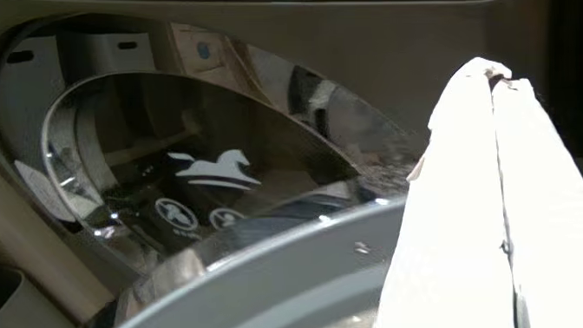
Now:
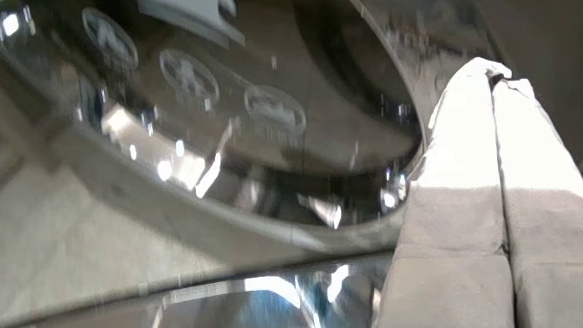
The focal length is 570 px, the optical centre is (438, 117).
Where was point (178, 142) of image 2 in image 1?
hidden
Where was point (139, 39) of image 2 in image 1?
[196, 209]
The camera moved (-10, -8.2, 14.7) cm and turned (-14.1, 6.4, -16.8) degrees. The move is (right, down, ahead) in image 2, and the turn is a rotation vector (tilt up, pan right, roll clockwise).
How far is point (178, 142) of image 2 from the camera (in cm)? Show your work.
Same point in image 1: hidden, so can't triangulate
Depth by eye ≈ 60.8 cm
